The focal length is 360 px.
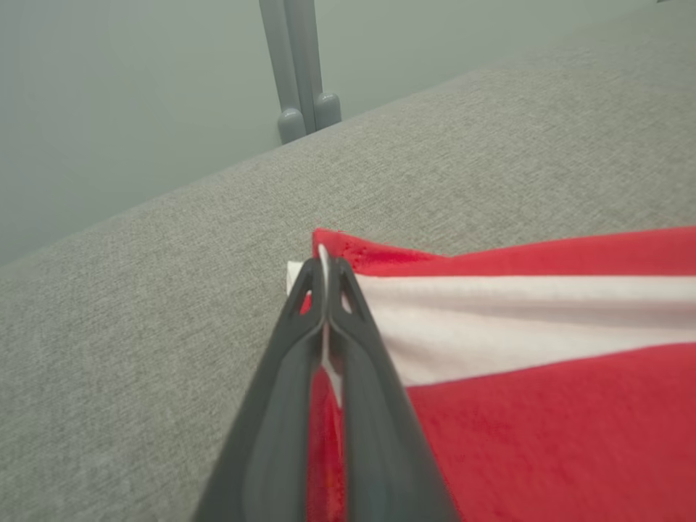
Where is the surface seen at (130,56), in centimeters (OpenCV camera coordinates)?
(-22.8, -21.6, 33.8)

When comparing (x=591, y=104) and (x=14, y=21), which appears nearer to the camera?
(x=591, y=104)

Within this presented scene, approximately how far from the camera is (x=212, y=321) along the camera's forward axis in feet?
0.418

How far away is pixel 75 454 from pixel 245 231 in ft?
0.334

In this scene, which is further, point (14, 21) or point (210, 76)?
point (210, 76)

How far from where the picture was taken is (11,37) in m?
0.273

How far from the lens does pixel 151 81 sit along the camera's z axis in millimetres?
363

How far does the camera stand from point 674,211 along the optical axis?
0.498ft

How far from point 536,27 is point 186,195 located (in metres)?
0.730

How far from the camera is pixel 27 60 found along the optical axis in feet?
0.952

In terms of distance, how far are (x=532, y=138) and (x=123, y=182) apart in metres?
0.441

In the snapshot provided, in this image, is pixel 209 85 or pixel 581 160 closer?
pixel 581 160

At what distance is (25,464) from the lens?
3.81 inches

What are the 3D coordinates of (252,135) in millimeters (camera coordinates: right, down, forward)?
(-132, -176, 476)

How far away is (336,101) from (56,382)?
500 millimetres

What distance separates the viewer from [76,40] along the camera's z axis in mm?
303

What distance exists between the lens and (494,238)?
14.6cm

